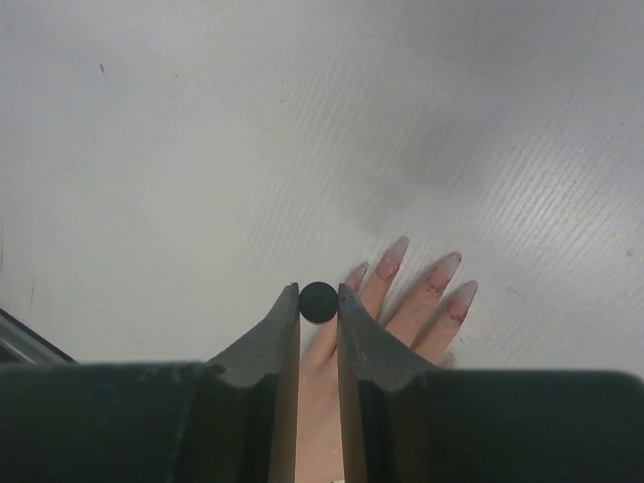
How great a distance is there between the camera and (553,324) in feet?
0.698

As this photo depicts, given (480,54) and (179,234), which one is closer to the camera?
(480,54)

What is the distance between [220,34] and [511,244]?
202 millimetres

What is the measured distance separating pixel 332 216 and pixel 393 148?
54mm

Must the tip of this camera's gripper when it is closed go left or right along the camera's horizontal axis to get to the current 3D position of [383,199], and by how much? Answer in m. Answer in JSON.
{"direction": "right", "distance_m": 0.036}

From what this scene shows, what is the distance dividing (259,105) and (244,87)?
14 millimetres

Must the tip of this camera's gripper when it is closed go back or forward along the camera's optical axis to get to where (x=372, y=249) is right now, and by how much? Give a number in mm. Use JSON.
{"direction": "forward", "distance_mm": 86}

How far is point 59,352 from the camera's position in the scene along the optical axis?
0.381 m

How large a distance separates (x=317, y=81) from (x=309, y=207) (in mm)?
72

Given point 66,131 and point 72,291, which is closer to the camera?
point 66,131

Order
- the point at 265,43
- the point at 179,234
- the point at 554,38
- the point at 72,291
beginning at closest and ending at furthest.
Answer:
the point at 554,38, the point at 265,43, the point at 179,234, the point at 72,291

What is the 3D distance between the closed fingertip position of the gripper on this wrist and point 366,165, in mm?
99

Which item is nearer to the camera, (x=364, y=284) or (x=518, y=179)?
(x=518, y=179)

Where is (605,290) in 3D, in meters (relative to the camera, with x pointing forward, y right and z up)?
(0.199, 0.145, -0.022)

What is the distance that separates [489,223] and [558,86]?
71mm

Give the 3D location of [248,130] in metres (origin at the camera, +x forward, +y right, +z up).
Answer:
(0.239, -0.046, 0.071)

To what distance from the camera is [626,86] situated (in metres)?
0.172

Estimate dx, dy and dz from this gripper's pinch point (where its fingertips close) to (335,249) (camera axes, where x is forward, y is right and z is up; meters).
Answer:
(0.094, 0.009, 0.016)

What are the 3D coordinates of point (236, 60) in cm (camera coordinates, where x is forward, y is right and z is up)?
(22.9, -5.0, 10.9)

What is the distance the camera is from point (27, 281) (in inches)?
14.29

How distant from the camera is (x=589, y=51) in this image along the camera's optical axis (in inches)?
6.81

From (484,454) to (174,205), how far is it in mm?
276

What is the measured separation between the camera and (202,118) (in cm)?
24.8

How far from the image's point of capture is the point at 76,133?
0.941 ft

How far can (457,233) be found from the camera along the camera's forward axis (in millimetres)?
216

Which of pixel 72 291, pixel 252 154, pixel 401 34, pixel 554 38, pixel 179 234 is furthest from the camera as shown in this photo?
pixel 72 291

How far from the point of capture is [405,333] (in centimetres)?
22.0
